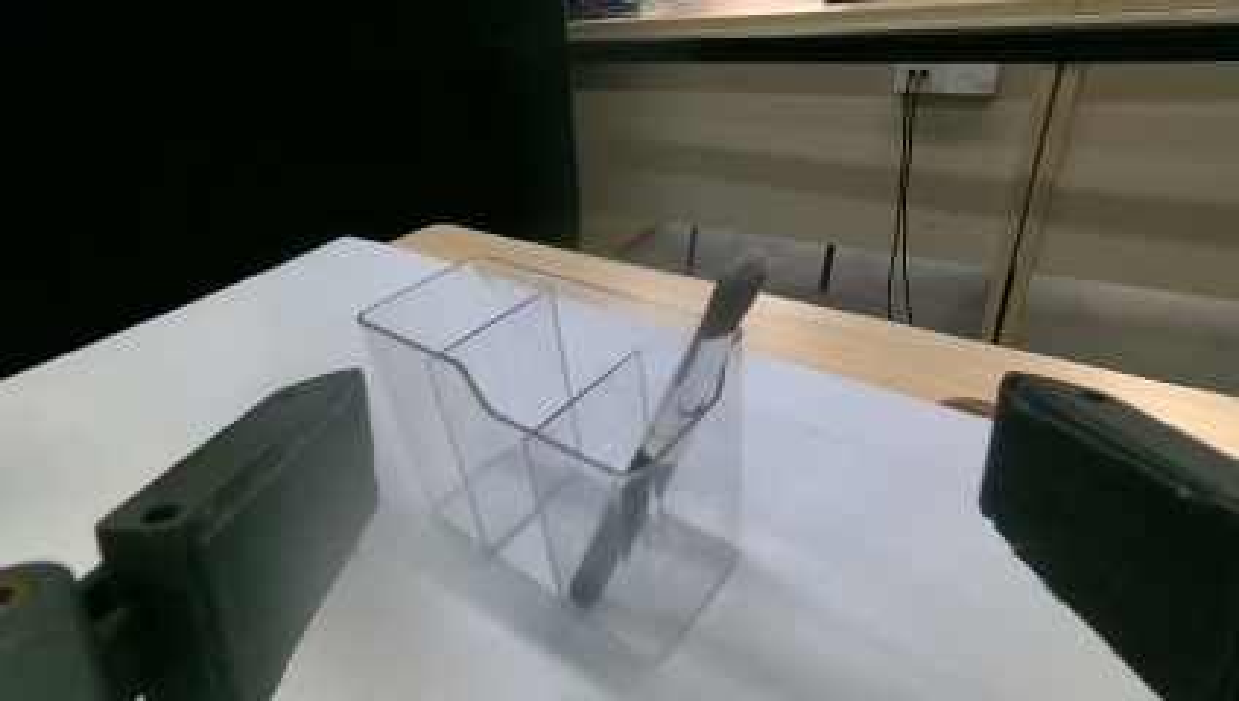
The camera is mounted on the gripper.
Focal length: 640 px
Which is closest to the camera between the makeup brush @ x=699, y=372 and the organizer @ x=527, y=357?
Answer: makeup brush
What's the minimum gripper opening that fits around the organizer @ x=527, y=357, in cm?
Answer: 15.4
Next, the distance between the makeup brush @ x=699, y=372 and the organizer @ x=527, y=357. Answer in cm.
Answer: 8.5
